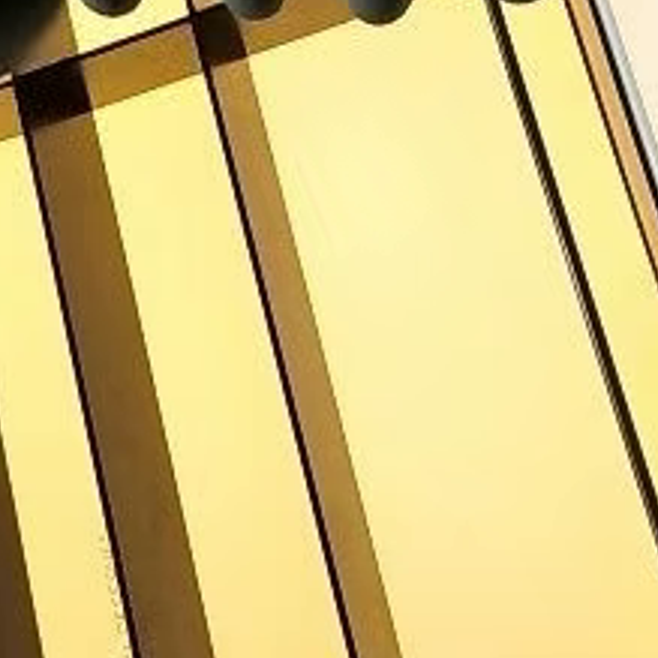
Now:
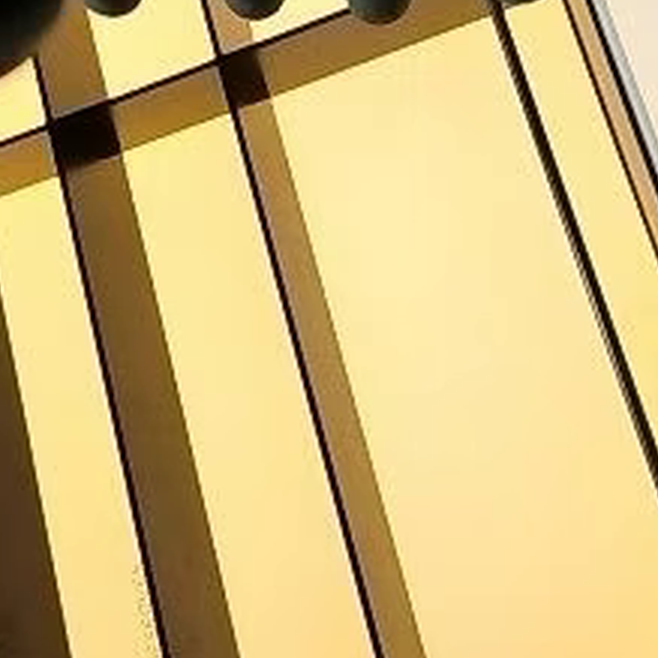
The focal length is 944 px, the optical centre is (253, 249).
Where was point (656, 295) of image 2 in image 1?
[636, 263]
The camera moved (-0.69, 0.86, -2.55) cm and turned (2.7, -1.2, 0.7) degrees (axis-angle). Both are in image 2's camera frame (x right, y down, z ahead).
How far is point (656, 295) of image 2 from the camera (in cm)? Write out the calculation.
Match in image 1: (636, 263)
Lens distortion: small
With the camera's turn undone = (636, 263) rotated by (-2.7, 1.2, -0.7) degrees = (660, 303)
Shift in y = 303 - 295 = 8 px, too small to triangulate
Depth: about 84.5 cm
